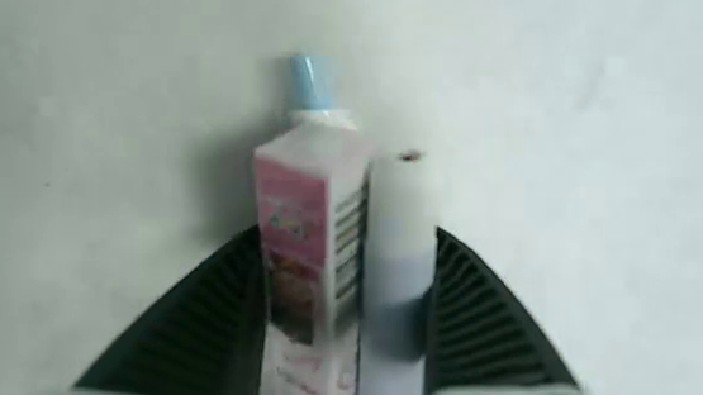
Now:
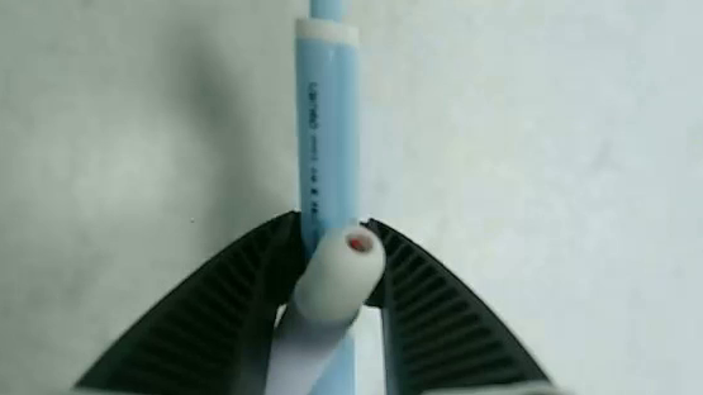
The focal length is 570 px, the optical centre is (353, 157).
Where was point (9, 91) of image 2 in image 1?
out of view
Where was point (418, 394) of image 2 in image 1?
on the gripper
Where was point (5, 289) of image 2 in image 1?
out of view
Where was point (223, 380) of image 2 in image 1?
on the gripper
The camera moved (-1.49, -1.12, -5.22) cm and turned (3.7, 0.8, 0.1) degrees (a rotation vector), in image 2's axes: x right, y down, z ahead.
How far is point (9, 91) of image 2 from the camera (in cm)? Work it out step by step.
In image 1: out of view, so can't triangulate
Depth ≈ 15.0 cm
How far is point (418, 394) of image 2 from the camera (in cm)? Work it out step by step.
In image 1: it moves with the camera, so can't triangulate
Depth ≈ 8.8 cm
